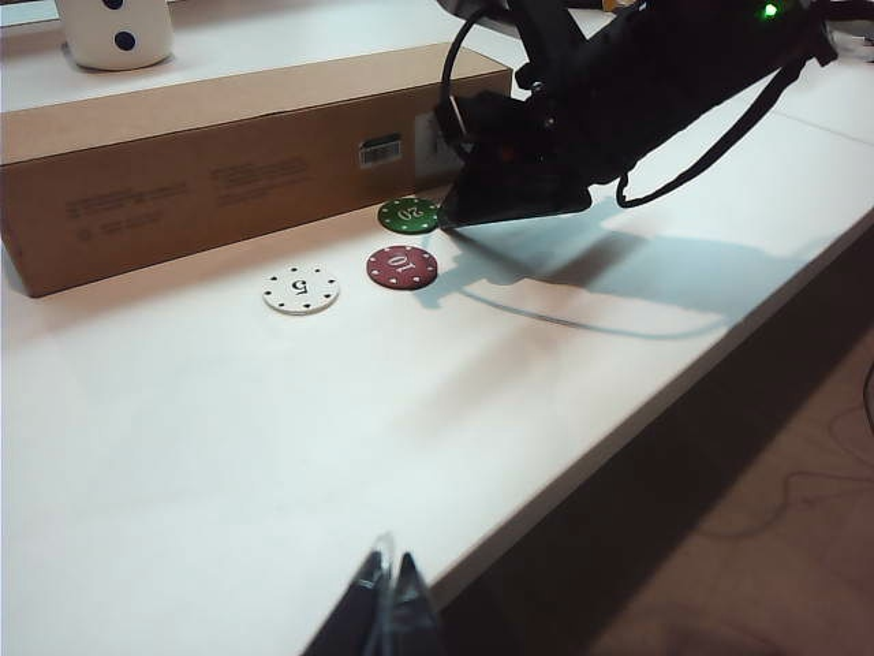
- How far does the brown rectangular box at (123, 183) sit to either side of the jaws? Use cm. Digits only. Use signs: + is right.
= -14.7
- In which lateral direction, left or right, does the white chip at (298, 290) sit relative to the gripper?
= left
- hand lined up w/ the green chip at (404, 215) to within 2.2 cm? Write 1 for yes and 0 for no.
= 0
- Along the approach axis, how far is the brown rectangular box ahead of the jaws? Use cm. Digits only.
= 22.5
